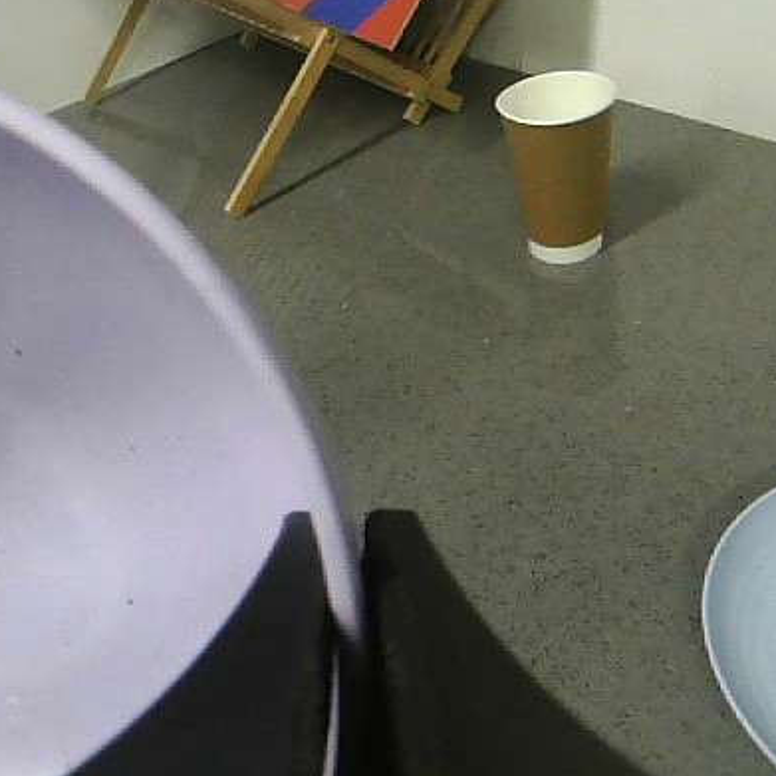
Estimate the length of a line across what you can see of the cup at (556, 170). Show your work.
True size ~ 14.9 cm
Opposite edges: (556, 72), (556, 262)
Apparent size = 262 - 72 = 190 px
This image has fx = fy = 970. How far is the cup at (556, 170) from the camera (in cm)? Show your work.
Distance = focal length * true size / apparent size = 970 * 14.9 / 190 = 76.1 cm
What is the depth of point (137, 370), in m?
0.14
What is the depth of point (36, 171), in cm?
12.5
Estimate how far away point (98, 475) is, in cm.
15.6
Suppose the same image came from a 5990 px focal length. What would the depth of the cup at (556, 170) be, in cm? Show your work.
Distance = focal length * true size / apparent size = 5990 * 14.9 / 190 = 469.7 cm
